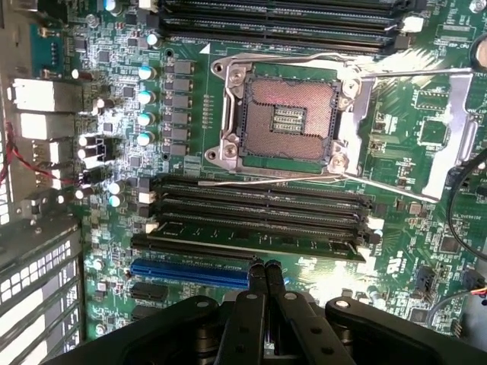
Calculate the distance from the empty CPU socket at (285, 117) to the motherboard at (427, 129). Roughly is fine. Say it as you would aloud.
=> Three inches
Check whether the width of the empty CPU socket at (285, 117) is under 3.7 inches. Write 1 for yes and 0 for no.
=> 1
